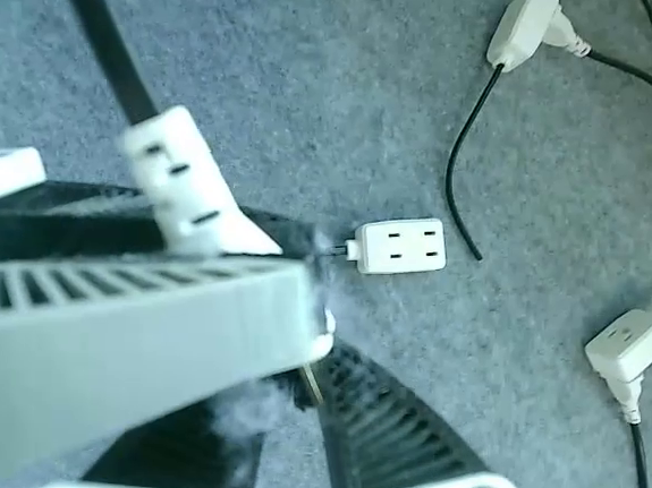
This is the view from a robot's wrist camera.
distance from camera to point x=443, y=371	314 mm
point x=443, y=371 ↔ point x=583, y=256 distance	126 mm
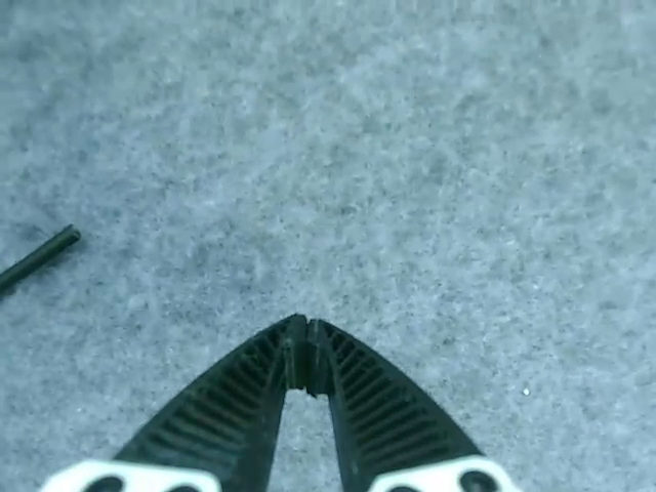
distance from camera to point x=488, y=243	146 mm
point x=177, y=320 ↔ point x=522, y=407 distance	119 mm
